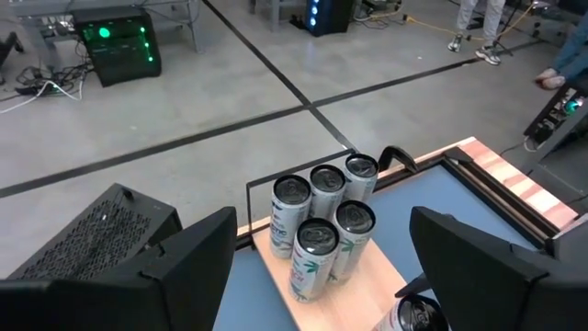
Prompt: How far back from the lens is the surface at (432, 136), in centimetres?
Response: Around 211.6 centimetres.

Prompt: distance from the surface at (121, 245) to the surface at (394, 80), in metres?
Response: About 2.484 metres, straight-line.

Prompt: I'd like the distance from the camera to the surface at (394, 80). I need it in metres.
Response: It's 2.641 metres away.

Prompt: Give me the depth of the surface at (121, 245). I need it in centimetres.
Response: It's roughly 81.1 centimetres from the lens.

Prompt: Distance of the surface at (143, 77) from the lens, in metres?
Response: Roughly 2.314 metres.

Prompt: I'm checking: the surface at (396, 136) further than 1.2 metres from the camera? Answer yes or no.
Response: yes

